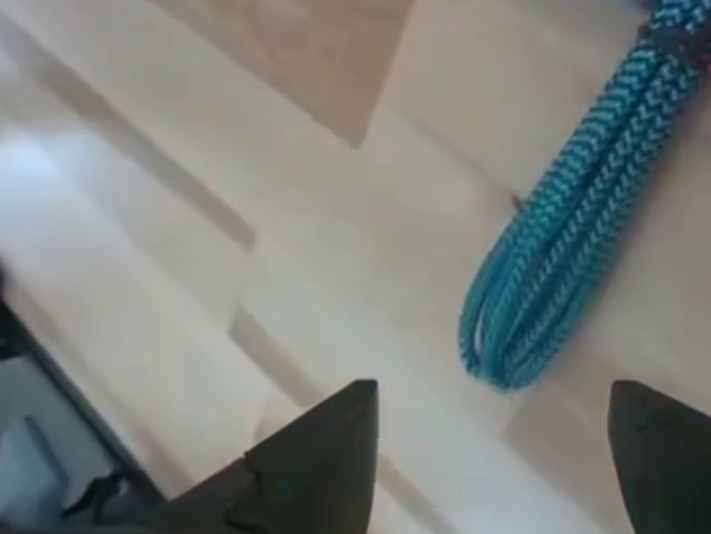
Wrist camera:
distant one of the point at (639,250), the point at (361,517): point at (639,250)
measured depth of the point at (380,462) (cm): 18.7
lens-to-point at (263,289) distance (cm): 20.7
the point at (565,334) z-depth (cm): 12.8
the point at (645,12) depth from viewpoint (cm): 11.7
measured depth of the point at (260,203) (cm): 20.1
Euclidean the point at (263,289)–the point at (260,203) (cm): 2.7
distance the point at (380,462) to the point at (565,334) (cm): 8.2
